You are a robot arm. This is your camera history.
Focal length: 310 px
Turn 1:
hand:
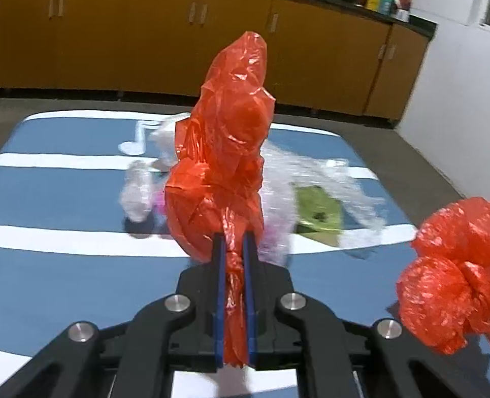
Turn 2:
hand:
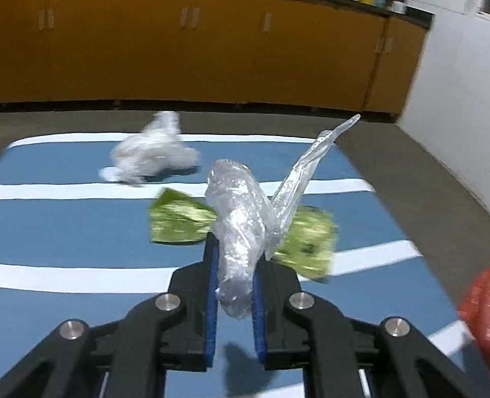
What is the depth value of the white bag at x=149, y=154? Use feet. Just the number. 1.2
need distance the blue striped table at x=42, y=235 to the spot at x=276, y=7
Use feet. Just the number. 5.1
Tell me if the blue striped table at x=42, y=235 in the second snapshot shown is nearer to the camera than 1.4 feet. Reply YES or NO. YES
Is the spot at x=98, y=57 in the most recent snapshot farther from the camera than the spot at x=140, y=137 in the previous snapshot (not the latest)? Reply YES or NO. YES
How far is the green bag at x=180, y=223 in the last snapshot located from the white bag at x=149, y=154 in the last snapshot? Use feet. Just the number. 0.3
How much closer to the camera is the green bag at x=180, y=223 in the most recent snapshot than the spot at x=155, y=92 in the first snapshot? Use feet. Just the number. 4.2
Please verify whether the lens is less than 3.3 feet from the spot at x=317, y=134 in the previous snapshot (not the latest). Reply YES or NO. YES
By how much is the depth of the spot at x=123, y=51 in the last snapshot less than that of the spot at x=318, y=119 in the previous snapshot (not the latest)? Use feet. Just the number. 1.7
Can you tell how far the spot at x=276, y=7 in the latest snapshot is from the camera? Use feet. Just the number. 4.6
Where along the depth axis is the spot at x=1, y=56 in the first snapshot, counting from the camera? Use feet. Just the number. 4.0
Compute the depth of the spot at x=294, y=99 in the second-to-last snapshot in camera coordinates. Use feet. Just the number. 5.9
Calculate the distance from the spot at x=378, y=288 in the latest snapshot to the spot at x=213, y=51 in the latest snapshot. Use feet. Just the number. 4.9
